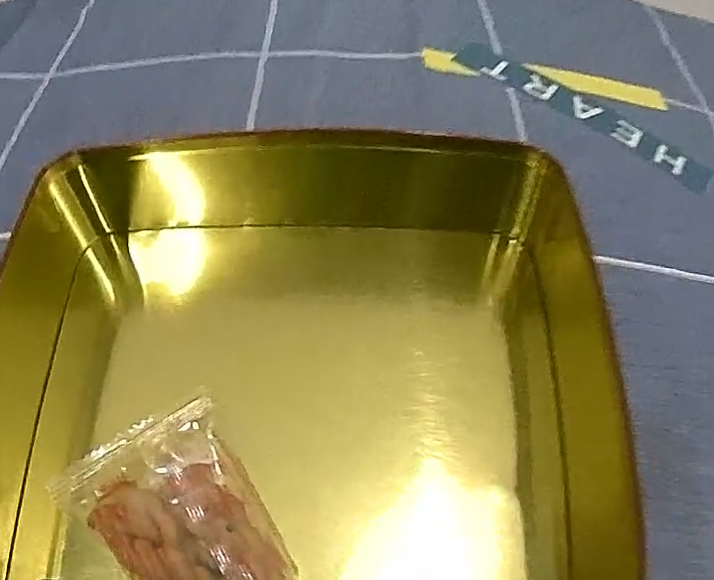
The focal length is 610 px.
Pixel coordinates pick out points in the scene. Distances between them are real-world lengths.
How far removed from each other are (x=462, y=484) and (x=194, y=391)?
92mm

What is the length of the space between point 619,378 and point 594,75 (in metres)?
0.229

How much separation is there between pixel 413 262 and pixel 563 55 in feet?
0.616

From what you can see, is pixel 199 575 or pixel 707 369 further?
pixel 707 369

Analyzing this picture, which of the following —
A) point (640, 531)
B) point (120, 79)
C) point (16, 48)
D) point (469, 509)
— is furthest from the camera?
point (16, 48)

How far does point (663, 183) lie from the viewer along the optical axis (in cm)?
26.7

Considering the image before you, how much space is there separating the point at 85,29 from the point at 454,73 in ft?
0.736

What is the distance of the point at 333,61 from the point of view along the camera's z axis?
30.7 centimetres

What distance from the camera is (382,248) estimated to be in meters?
0.230

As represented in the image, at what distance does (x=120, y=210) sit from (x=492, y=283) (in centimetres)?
14.0

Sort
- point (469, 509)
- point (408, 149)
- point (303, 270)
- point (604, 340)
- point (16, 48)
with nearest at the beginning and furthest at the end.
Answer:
point (604, 340)
point (469, 509)
point (408, 149)
point (303, 270)
point (16, 48)

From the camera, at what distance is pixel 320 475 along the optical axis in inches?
7.10

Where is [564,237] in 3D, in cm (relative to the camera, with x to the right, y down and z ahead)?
(6.6, -1.9, 18.8)

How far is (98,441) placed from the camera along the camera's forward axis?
18.3 centimetres

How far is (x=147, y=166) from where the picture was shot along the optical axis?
0.670 ft

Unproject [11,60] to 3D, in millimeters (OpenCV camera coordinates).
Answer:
(-203, -158, 324)

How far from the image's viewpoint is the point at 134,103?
0.953 ft

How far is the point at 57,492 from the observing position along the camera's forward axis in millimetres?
170

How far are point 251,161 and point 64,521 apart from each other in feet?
0.443

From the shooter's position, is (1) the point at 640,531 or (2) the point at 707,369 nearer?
(1) the point at 640,531

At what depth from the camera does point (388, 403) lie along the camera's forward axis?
195mm

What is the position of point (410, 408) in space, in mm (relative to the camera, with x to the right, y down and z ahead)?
(18, 37, 194)

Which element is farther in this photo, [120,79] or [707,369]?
[120,79]
